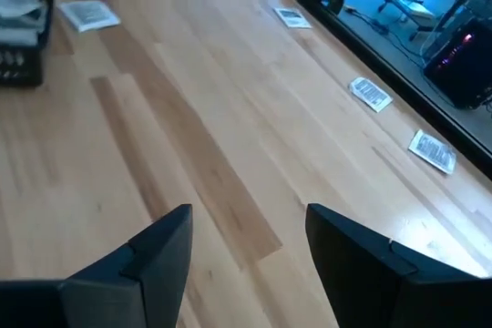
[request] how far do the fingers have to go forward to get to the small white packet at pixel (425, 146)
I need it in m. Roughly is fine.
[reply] Roughly 0.27 m.
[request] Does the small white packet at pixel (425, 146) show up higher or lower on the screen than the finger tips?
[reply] Higher.
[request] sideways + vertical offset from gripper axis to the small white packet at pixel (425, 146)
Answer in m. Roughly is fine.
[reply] 0.25 m to the right / 0.06 m down.
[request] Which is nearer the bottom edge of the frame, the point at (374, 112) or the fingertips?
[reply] The fingertips.
